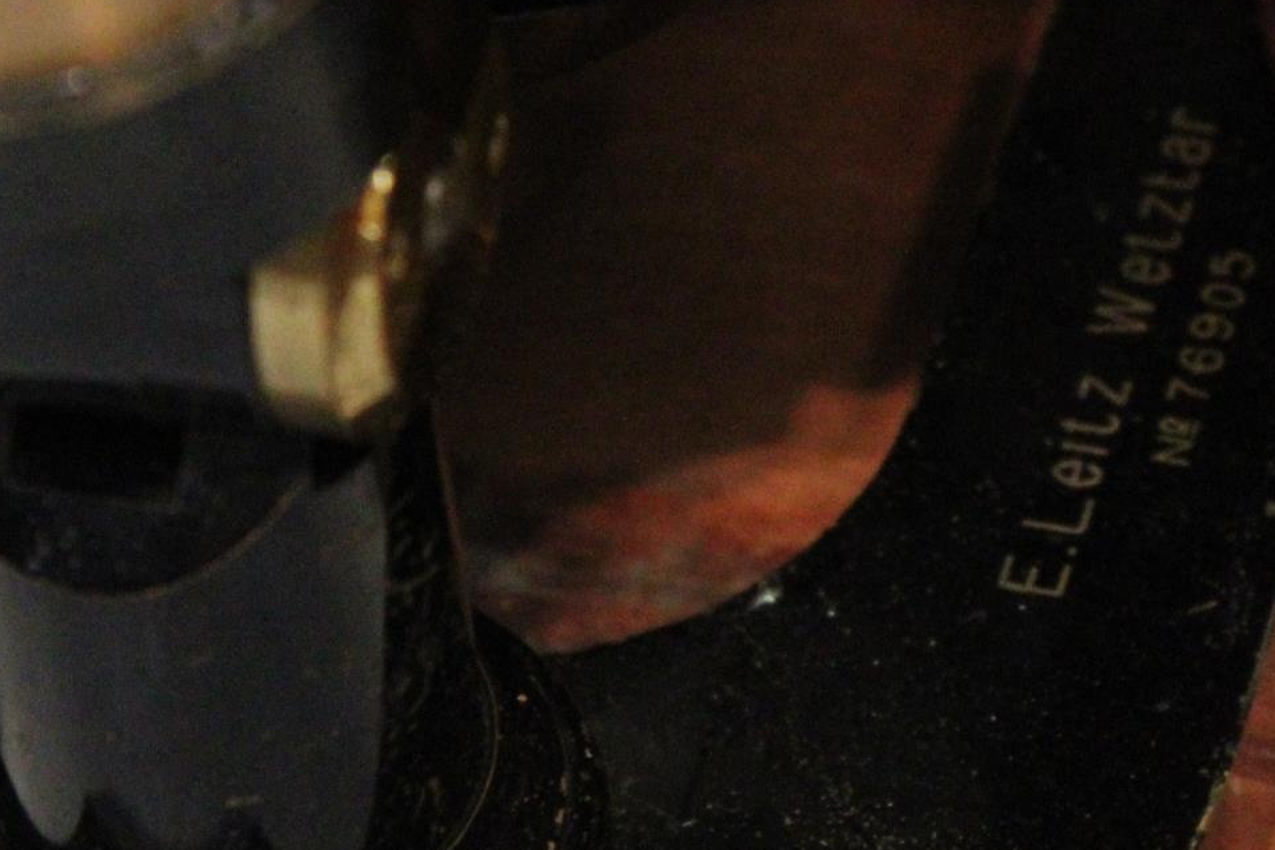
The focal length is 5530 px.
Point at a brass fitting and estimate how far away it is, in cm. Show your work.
Position in the image: (380, 274)
Edges: (280, 416), (500, 87)
Apparent size = sqrt((500 - 280)^2 + (416 - 87)^2) = 396 px
Actual size: about 2.2 cm
Depth = focal length * actual size / apparent size = 5530 * 2.2 / 396 = 30.7 cm
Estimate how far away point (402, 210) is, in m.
0.302
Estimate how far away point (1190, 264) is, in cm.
40.3
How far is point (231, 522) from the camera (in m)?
0.313
